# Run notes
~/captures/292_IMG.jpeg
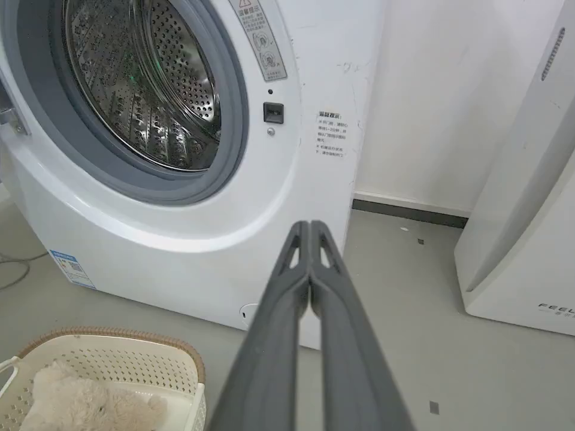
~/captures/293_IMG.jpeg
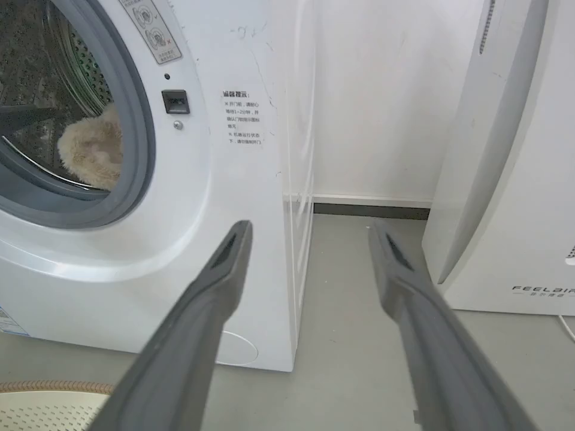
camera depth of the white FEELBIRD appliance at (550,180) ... 0.394m
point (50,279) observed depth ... 0.455m
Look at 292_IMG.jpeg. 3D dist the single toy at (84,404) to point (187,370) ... 0.152m
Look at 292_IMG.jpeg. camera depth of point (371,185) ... 0.904m
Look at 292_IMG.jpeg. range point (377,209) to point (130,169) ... 0.711m
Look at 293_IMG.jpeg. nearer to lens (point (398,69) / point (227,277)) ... point (227,277)
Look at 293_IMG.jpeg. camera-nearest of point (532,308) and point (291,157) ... point (291,157)
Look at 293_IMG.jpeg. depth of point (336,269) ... 0.746m
